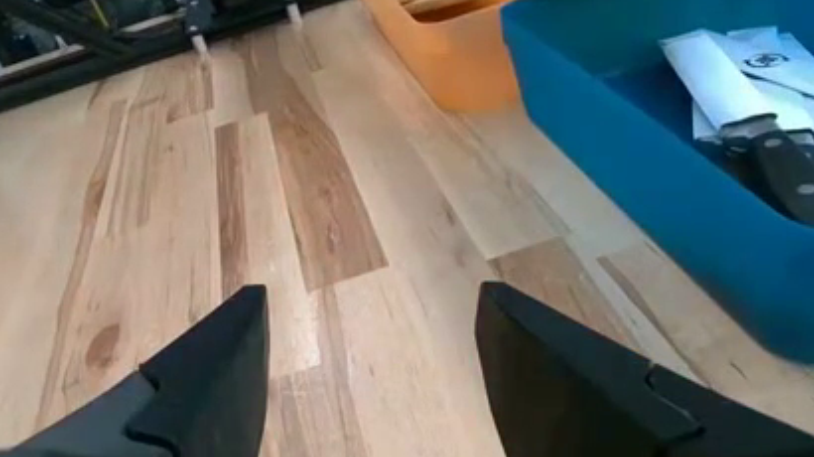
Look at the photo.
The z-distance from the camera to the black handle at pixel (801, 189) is 25.7 centimetres.
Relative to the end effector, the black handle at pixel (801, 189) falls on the right.
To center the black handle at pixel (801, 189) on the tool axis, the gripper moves 18.2 centimetres to the right and 3.3 centimetres down.
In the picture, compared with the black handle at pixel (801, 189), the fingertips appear lower.
